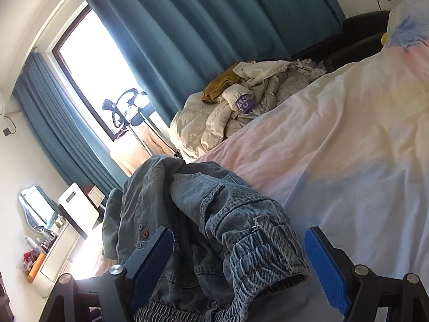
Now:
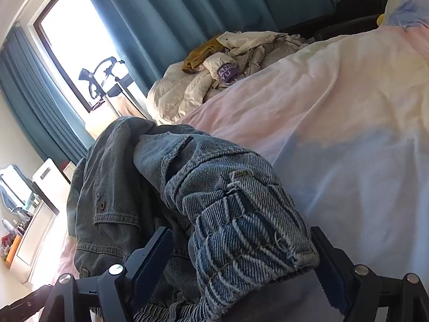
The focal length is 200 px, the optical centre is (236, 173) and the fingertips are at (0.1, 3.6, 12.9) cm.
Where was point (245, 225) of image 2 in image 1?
[263, 251]
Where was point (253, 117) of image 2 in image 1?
[271, 156]
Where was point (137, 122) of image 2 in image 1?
[170, 162]
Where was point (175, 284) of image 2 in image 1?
[211, 295]
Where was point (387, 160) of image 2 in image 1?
[380, 192]
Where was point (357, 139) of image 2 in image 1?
[356, 174]
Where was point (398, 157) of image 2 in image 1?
[389, 188]
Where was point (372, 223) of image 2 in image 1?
[362, 246]
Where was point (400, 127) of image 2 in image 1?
[394, 160]
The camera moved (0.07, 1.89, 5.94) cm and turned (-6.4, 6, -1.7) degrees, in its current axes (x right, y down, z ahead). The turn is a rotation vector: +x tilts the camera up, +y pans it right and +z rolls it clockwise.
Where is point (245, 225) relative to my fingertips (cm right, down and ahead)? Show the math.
Same point in image 1: (263, 251)
Lens distortion: small
Without the rotation = (263, 251) rotated by (6.4, -6, 1.7) degrees = (239, 226)
Shift in x = 239 − 245 = -6 px, too small to triangulate
Depth by eye ≈ 8.7 cm
Right of the camera = (x − centre x) × depth / focal length = (245 − 236) × 8.7 / 200 = 0.4 cm
Down from the camera = (y − centre y) × depth / focal length = (225 − 173) × 8.7 / 200 = 2.3 cm
From the fingertips = (right, down, depth) − fingertips = (0.4, 2.3, 8.7) − (0.1, 3.6, 12.9) = (0.3, -1.3, -4.2) cm
Would closing now pinch that exact spot? no
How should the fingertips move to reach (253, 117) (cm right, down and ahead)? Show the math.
Same point in image 1: (271, 156)
Lens distortion: too large to triangulate
Depth by eye ≈ 32.7 cm
Right of the camera ≈ 2.9 cm
Down from the camera ≈ -9.5 cm
From the fingertips = (right, down, depth) − fingertips = (2.9, -9.5, 32.7) − (0.1, 3.6, 12.9) = (2.8, -13.1, 19.8) cm
Would closing now pinch that exact spot? no
